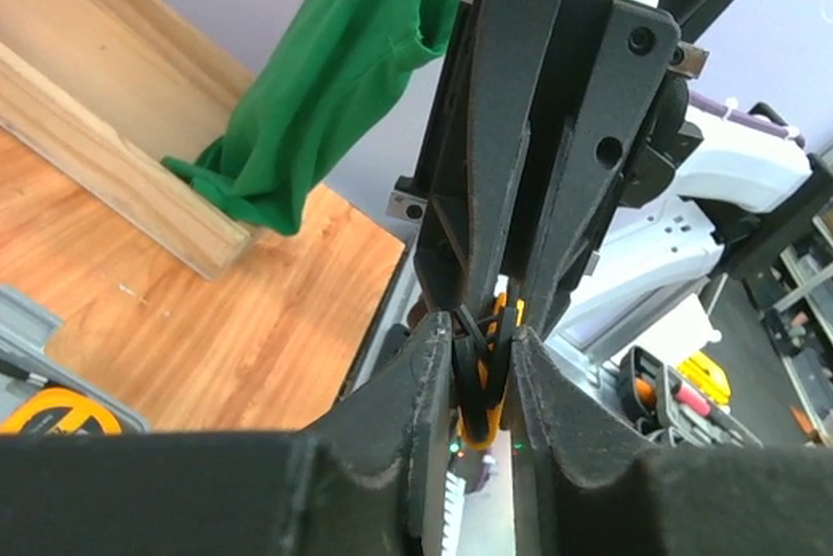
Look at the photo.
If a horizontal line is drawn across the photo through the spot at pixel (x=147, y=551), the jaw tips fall above it.
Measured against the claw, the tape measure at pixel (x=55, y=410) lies left.
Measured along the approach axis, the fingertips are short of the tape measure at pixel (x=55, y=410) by 0.07 metres.
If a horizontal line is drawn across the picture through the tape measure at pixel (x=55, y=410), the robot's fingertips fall above it.
